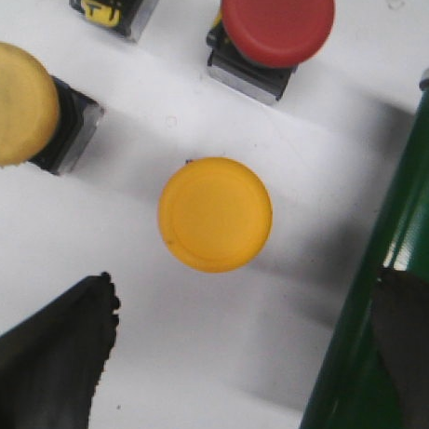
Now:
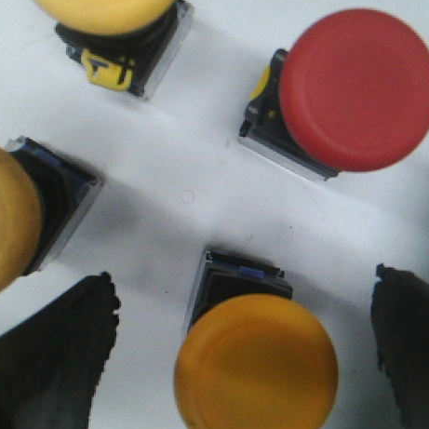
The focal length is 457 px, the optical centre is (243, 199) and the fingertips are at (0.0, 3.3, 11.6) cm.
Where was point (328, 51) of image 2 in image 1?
out of view
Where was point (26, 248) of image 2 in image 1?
[50, 121]
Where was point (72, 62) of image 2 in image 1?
[74, 13]
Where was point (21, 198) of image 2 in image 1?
[45, 85]
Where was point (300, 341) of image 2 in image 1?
[243, 185]
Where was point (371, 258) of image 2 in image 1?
[321, 169]
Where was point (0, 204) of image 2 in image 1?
[32, 88]
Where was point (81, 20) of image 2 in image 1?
out of view
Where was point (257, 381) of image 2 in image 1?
[214, 212]
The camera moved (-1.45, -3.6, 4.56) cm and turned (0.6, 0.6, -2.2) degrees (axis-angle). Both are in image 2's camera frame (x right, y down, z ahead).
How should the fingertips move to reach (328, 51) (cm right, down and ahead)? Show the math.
Match in image 1: out of view, so can't triangulate
Estimated depth ≈ 10.7 cm
Right of the camera = (x - centre x) × depth / focal length = (328 - 243) × 10.7 / 457 = 2.0 cm
Down from the camera = (y - centre y) × depth / focal length = (51 - 199) × 10.7 / 457 = -3.5 cm
Offset = (right, down, depth) - fingertips = (2.0, -3.5, 10.7) - (0.0, 3.3, 11.6) = (2.0, -6.8, -0.9) cm
Between the fingers? no
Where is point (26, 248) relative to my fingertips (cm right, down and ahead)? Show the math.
Match in image 1: (50, 121)
Lens distortion: small
Without the rotation = (50, 121) rotated by (-0.6, -0.6, 2.2) degrees = (48, 118)
Shift in y = 118 - 248 = -130 px
Pixels from centre = 118 - 199 = -81 px
Depth = (focal length × move down - pixels from centre × move ahead) / shift = (457 × (-3.6) - (-81) × 4.56) / (-130) = (-1645.2 - (-369.36)) / (-130) = -1275.84 / (-130) = 9.8 cm
Right of the camera = (x - centre x) × depth / focal length = (26 - 243) × 9.8 / 457 = -4.7 cm
Down from the camera = (y - centre y) × depth / focal length = (248 - 199) × 9.8 / 457 = 1.1 cm
Offset = (right, down, depth) - fingertips = (-4.7, 1.1, 9.8) - (0.0, 3.3, 11.6) = (-4.7, -2.2, -1.8) cm
Between the fingers? no
